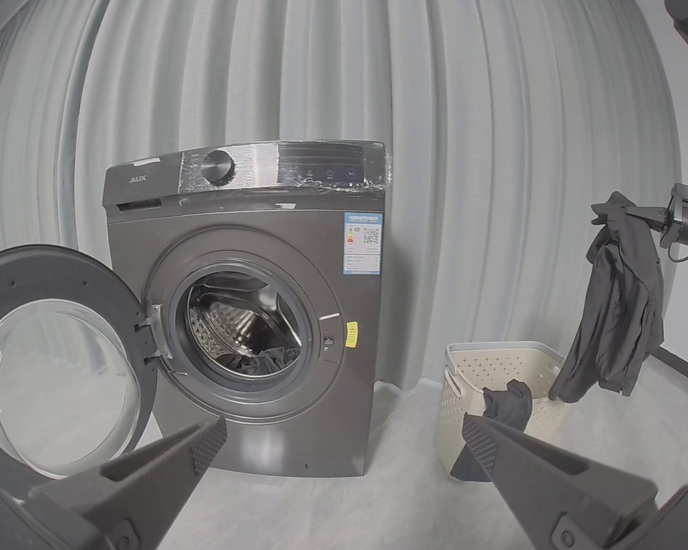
Find the distance between the drum at (243, 329) and the camera.
Answer: 33 in
Find the distance between pixel (122, 156) and the camera.
Answer: 30 in
Find the distance between pixel (385, 343) and the camera.
Answer: 41 in
Find the distance between pixel (137, 268) and the camera.
Answer: 18 in
Find the distance between pixel (309, 222) and the camera.
Answer: 17 in
Find the distance between pixel (212, 223) and the camera.
Answer: 17 in
Who's closer to the camera, pixel (316, 305) or pixel (470, 263)?
Answer: pixel (316, 305)
